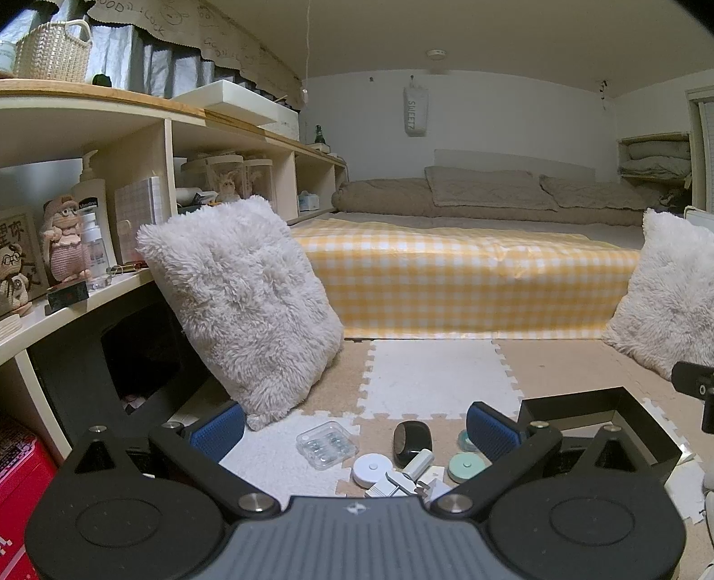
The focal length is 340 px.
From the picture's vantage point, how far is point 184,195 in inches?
26.11

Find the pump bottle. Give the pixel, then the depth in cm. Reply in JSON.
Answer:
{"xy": [93, 188], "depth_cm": 43.9}

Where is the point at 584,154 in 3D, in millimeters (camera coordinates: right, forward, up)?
(1558, 1803, 984)

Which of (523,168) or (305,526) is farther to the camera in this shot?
(523,168)

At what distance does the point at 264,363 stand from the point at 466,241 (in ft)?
1.64

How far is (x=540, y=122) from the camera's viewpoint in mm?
1798

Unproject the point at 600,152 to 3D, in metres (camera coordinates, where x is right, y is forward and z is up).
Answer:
(1.693, 1.771, 1.021)

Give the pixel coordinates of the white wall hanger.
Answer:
(414, 112)

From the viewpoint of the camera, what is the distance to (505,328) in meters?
0.75

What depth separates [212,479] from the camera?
6.3 cm

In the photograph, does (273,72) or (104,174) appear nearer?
(104,174)

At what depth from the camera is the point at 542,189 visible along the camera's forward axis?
1833 millimetres

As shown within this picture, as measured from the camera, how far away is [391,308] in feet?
2.52

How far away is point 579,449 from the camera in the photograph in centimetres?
7.4

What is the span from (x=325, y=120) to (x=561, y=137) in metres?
1.58

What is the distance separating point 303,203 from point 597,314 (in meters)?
1.32

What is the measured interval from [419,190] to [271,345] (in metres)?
1.51

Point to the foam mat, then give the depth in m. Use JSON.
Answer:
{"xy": [438, 380], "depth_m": 0.604}

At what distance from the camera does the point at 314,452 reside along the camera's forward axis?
1.411 ft
